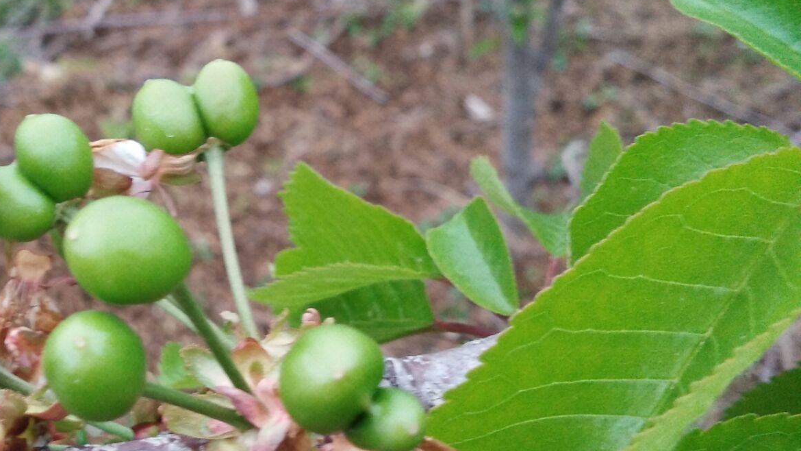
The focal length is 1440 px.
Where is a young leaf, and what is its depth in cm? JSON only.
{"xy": [663, 172], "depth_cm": 14.9}
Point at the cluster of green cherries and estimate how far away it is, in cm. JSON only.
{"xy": [104, 390], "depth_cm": 13.5}
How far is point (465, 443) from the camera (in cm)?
14.0
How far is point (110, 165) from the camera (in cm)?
16.2
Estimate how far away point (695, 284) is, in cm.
13.1
